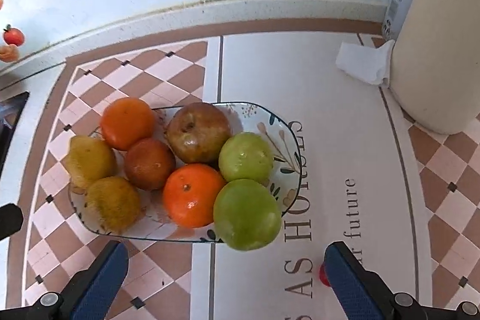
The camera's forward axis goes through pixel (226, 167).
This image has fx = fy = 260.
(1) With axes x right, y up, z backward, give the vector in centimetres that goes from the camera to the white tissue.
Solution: 20.3, 15.1, -31.5
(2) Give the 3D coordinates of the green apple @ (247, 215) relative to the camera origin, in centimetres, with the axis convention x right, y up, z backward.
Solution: 1.7, -3.5, -20.4
